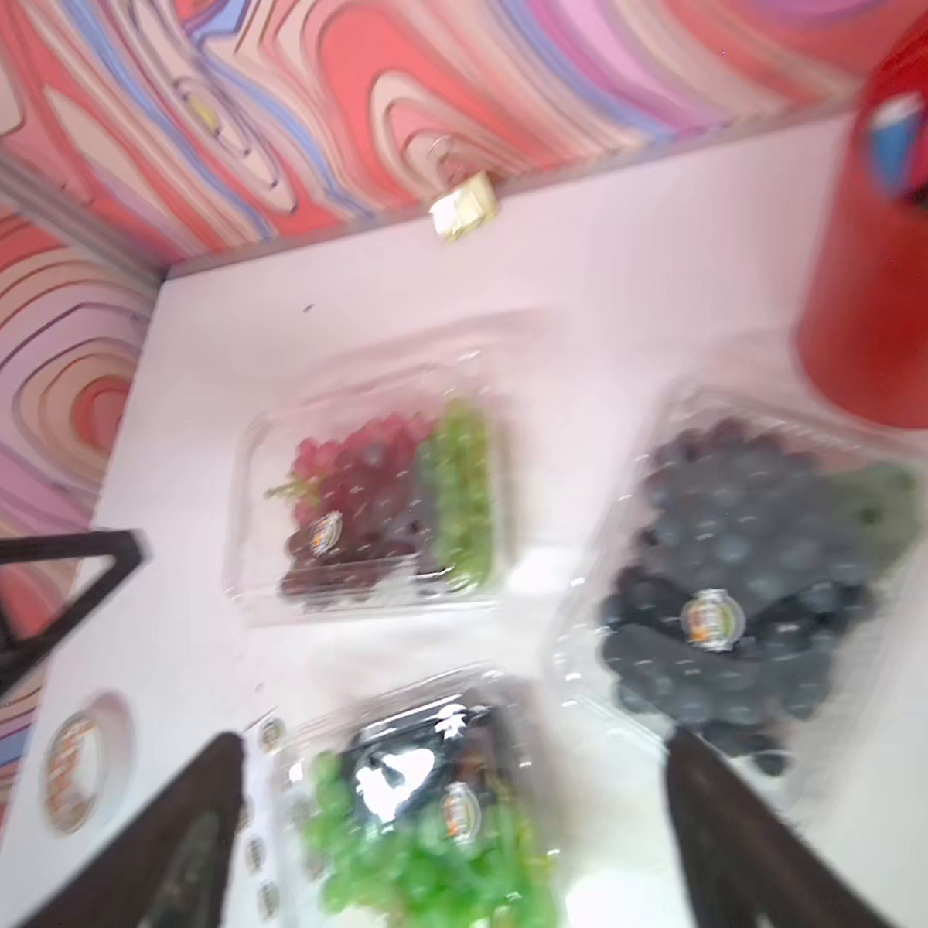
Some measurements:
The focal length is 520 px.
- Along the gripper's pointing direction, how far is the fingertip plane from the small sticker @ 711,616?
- 0.124m
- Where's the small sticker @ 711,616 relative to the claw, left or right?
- right
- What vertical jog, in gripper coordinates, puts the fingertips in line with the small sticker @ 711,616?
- 0.079m down
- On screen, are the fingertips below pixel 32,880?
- no
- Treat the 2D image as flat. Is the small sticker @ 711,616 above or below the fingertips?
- above
